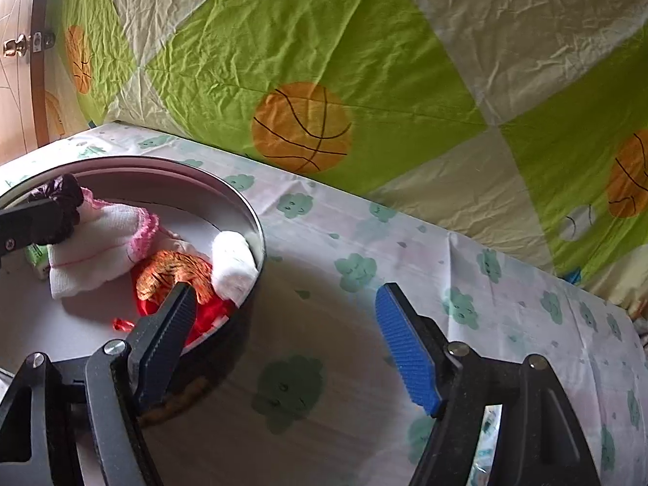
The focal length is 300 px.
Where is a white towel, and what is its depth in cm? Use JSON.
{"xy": [233, 275], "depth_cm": 19.9}
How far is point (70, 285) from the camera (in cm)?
18.4
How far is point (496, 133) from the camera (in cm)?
30.6
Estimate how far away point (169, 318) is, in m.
0.092
